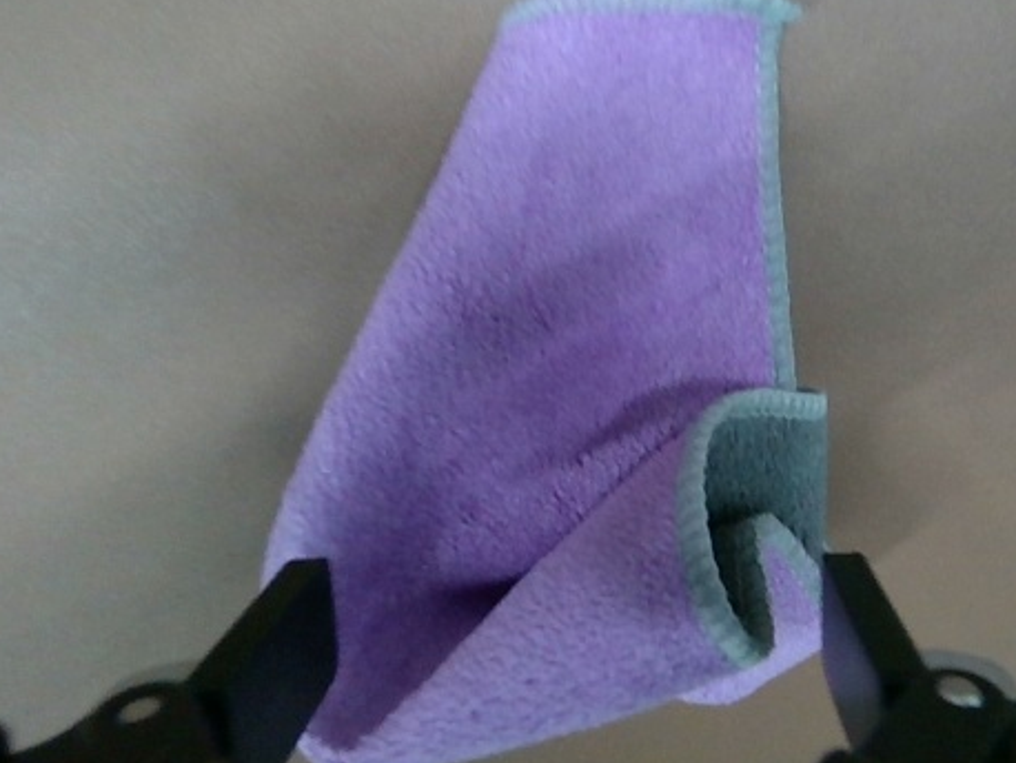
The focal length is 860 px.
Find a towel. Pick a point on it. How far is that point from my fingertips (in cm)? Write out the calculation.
Where the fingertips would meet: pixel (581, 568), depth ~ 16.4 cm
Towel: pixel (555, 486), depth ~ 18.9 cm
Ahead = object depth - fingertip depth = 18.9 - 16.4 = 2.5 cm
Right of the fingertips ~ -0.7 cm
Down from the fingertips ~ -0.9 cm
Straight-line distance = sqrt(ahead**2 + right**2 + down**2) = sqrt(2.5**2 + (-0.7)**2 + (-0.9)**2) = 2.7 cm
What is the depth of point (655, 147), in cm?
17.9
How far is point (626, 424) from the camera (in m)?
0.188
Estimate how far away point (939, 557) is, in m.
0.220
